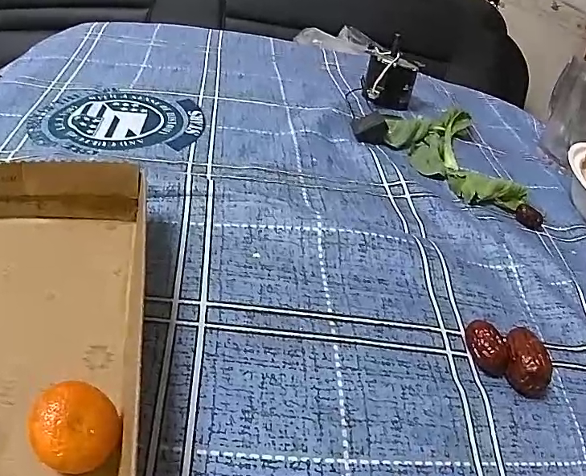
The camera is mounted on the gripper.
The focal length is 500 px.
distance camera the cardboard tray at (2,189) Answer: 26.6 centimetres
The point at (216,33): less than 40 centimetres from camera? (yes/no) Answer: no
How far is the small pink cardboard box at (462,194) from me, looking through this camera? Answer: not in this picture
